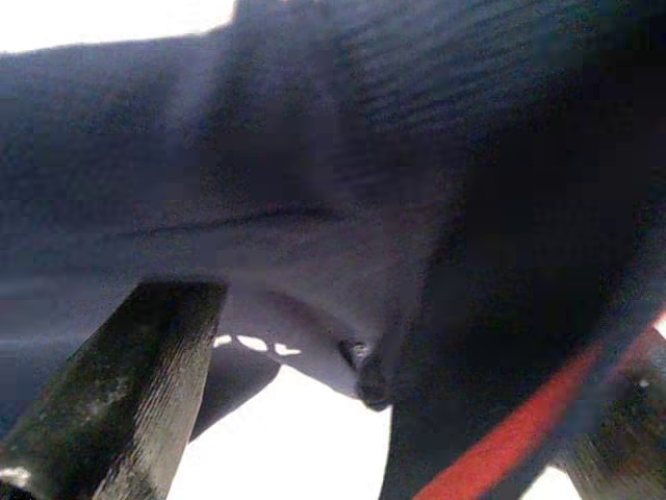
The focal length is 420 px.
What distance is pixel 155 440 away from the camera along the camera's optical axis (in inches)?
2.58

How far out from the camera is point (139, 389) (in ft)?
0.193

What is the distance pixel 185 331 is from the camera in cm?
7.1

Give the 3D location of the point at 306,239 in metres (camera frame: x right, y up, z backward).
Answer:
(-0.005, 0.002, -0.071)

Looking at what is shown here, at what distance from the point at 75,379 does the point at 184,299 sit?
0.020m

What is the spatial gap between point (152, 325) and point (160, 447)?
0.067 ft

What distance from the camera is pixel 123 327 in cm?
6.5

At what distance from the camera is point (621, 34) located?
7.6cm

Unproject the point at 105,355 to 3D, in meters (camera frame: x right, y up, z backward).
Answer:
(-0.033, -0.015, -0.060)

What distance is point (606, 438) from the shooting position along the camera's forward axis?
63mm

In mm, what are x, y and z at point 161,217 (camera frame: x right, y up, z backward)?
(-28, 6, -68)

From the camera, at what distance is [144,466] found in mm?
64

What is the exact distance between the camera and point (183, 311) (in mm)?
71

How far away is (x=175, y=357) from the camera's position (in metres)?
0.068
